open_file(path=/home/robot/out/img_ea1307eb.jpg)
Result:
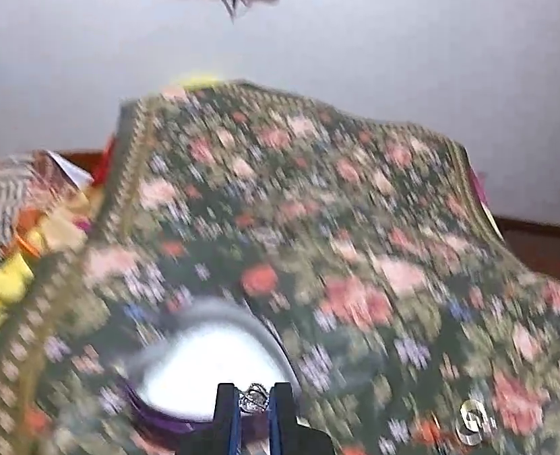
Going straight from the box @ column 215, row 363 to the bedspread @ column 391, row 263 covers 21cm.
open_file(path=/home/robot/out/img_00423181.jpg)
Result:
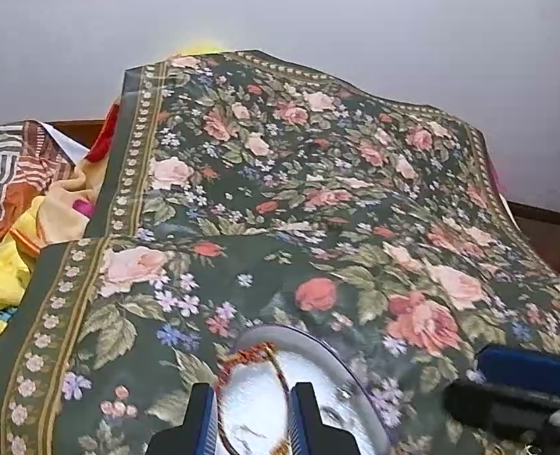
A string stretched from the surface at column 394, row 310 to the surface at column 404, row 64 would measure 143cm.
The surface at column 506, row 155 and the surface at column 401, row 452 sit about 192cm from each other.
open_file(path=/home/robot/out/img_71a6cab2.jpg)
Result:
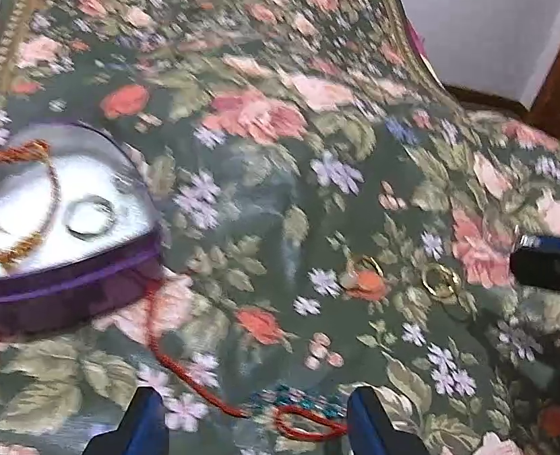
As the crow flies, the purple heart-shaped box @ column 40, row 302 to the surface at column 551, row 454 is 23cm.
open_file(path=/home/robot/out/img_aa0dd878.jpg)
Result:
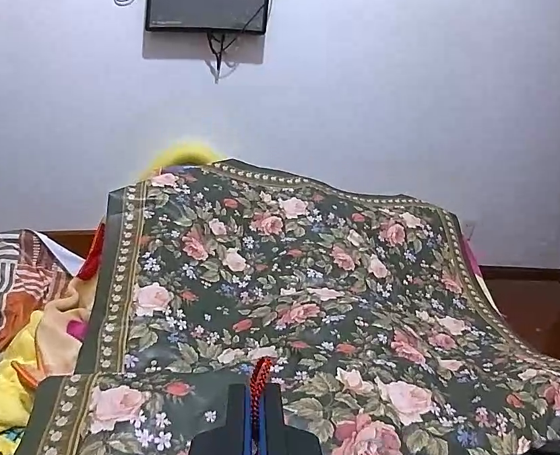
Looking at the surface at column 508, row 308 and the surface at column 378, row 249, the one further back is the surface at column 508, row 308.
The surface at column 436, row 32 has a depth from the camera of 142cm.
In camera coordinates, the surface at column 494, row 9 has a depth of 141cm.
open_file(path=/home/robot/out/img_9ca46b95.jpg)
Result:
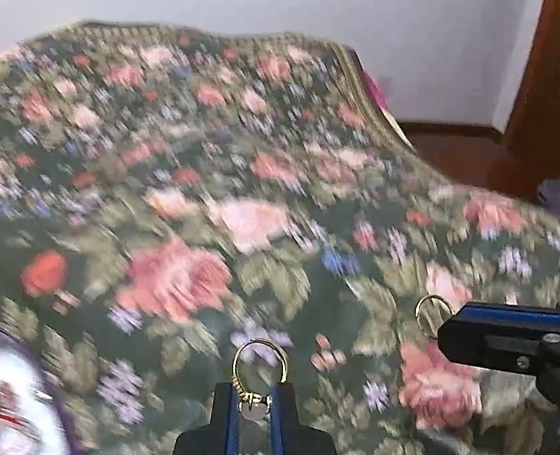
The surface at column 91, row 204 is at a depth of 29cm.
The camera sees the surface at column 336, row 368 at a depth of 20cm.
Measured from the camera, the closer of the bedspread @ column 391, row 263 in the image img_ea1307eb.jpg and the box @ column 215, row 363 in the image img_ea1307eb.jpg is the box.
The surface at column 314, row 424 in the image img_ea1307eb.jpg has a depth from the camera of 24cm.
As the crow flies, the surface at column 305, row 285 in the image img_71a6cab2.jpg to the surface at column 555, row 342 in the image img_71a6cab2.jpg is 14cm.
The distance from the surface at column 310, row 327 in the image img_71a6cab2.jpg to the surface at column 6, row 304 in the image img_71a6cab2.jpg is 12cm.
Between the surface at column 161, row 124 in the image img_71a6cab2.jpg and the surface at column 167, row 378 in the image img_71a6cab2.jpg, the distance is 14cm.
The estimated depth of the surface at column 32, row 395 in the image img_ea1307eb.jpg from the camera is 21cm.
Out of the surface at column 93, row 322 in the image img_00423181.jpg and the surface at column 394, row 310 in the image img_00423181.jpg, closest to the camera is the surface at column 93, row 322 in the image img_00423181.jpg.
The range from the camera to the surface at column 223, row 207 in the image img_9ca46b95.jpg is 28cm.
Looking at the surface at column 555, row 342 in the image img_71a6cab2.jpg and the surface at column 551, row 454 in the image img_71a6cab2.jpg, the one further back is the surface at column 555, row 342 in the image img_71a6cab2.jpg.
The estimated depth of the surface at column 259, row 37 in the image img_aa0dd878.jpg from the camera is 134cm.
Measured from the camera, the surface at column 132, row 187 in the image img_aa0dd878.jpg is 67cm away.
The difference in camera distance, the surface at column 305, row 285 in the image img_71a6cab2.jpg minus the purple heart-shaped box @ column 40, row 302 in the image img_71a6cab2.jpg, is 6cm.
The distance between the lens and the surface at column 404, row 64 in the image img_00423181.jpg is 146cm.
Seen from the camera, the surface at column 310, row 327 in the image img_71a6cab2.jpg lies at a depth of 17cm.
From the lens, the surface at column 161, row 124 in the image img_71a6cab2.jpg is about 22cm away.
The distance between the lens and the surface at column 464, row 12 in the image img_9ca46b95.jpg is 161cm.
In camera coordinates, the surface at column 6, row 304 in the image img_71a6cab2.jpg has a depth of 12cm.
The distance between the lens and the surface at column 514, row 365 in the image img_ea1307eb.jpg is 29cm.
